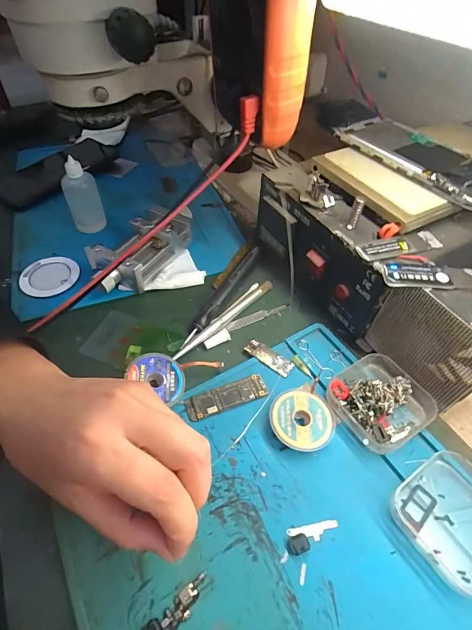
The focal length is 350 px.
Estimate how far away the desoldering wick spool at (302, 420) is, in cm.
25.6
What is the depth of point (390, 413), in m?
0.249
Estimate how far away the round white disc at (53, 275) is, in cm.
36.2
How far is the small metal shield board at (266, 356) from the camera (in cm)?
29.8
